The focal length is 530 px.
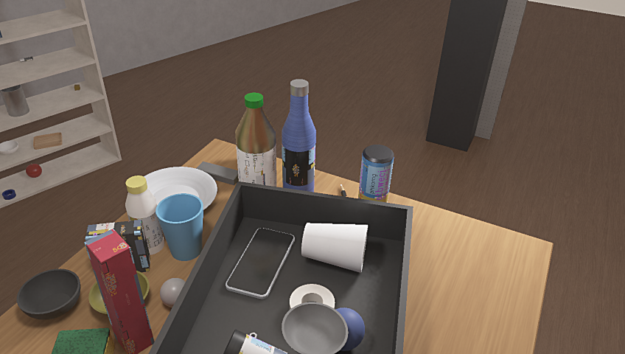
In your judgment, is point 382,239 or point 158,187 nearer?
point 382,239

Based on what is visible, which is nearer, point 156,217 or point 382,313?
point 382,313

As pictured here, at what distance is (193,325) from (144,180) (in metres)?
0.23

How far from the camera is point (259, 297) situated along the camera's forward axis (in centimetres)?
79.0

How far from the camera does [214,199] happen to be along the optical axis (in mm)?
983

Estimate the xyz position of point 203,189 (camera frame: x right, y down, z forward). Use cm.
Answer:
(-20.4, 2.4, 98.9)

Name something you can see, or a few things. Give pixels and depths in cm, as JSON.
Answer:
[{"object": "bowl", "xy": [49, 293], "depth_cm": 78.9}, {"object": "phone", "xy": [260, 263], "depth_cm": 84.0}, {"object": "bottle", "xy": [298, 141], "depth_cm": 89.8}]

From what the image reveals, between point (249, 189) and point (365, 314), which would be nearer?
point (365, 314)

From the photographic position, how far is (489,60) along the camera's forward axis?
240.4cm

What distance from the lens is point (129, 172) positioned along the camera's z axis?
2.47 meters

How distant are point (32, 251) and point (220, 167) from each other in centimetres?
139.5

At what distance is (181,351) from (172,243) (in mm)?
178

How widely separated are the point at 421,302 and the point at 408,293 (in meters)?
0.02

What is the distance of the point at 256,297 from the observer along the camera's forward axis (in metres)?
0.79

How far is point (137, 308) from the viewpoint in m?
0.68

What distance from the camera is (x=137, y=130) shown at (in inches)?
108.91

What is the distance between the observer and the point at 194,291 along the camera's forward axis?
2.423 ft

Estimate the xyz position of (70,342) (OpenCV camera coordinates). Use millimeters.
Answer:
(-313, 214, 681)
